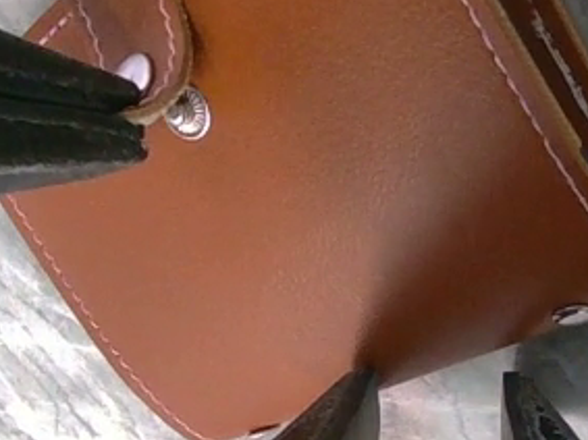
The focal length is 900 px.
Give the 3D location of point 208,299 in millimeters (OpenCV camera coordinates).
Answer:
(-14, 14, 157)

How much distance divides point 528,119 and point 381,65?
0.021 meters

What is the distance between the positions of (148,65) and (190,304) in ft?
0.143

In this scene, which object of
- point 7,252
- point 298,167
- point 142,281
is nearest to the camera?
point 298,167

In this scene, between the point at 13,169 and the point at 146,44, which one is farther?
the point at 146,44

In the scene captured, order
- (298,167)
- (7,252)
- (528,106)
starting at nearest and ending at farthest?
(528,106) < (298,167) < (7,252)

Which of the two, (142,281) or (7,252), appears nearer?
(142,281)

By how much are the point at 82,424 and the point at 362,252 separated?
0.118 metres

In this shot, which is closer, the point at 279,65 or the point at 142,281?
the point at 279,65

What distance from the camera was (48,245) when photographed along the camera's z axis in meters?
0.172

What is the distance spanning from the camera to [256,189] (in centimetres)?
14.1

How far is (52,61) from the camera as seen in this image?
122mm

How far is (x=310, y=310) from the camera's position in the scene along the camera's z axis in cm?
14.7

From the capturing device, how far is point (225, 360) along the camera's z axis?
6.38 inches

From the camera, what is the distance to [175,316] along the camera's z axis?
0.164 meters

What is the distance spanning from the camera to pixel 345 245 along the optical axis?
0.137 m

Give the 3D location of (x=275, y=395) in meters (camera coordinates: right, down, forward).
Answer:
(-0.003, 0.031, 0.161)

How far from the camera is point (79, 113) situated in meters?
0.125

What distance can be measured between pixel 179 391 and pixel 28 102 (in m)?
0.071

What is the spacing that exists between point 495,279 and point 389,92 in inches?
1.18

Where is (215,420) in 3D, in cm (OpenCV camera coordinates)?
(-1.4, 3.8, 17.2)

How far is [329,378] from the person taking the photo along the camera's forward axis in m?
0.152

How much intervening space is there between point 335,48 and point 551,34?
0.095ft
